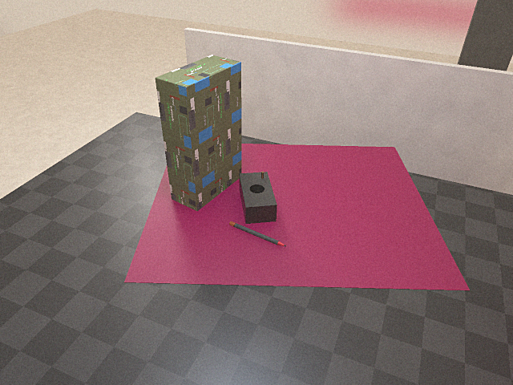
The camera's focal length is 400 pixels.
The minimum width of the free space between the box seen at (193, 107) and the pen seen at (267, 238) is 6.8 centimetres.
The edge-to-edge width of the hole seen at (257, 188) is 2.7 centimetres.
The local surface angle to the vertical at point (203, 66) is 90 degrees.
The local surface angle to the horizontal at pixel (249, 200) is 1 degree.
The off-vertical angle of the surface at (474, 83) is 0 degrees.
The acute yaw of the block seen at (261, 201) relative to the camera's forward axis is 9 degrees.
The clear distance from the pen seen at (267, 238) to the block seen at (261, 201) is 1.2 centimetres.
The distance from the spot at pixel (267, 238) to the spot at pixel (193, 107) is 23.6 centimetres.
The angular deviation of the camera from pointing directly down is 54 degrees.
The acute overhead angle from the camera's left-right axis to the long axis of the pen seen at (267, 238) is 31 degrees.
